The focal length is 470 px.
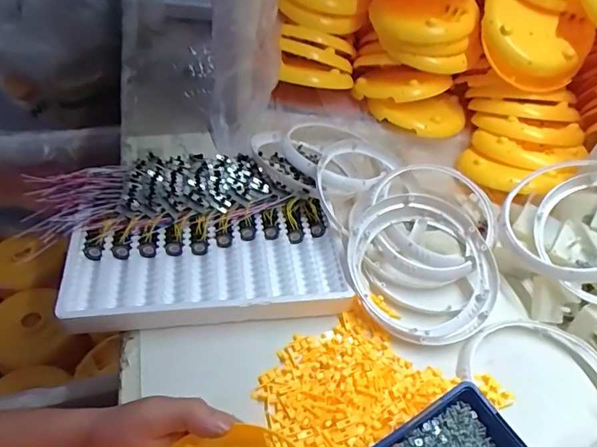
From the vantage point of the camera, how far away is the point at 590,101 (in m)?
0.826

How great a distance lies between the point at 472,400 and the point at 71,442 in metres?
0.369

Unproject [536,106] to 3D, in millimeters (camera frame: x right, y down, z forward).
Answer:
(410, -203, 806)

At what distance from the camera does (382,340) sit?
1.877 ft

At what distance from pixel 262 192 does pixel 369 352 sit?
0.269m

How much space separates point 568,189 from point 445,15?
1.226ft

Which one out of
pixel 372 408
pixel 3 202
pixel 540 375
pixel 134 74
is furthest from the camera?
pixel 3 202

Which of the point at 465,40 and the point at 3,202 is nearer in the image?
the point at 465,40

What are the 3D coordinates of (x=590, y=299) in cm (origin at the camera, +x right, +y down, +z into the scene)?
(36.7, 9.6, 58.8)

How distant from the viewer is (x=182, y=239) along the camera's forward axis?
0.621m

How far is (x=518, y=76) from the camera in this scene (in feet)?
2.480

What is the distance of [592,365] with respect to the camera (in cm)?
57.1

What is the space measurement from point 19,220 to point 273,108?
0.656 metres

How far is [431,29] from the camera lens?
0.769m

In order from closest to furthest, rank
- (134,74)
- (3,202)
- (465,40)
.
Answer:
(465,40) → (134,74) → (3,202)

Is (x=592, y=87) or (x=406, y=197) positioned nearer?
(x=406, y=197)

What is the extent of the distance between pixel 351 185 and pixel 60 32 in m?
0.921

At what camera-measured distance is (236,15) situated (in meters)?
0.678

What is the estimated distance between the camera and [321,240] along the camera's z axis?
673 millimetres

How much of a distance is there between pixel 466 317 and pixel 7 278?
0.969m

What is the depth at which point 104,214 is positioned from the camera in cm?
61.8

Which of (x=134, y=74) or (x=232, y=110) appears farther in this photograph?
(x=134, y=74)

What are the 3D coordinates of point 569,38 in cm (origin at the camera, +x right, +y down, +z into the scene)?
(44.3, -30.3, 76.4)
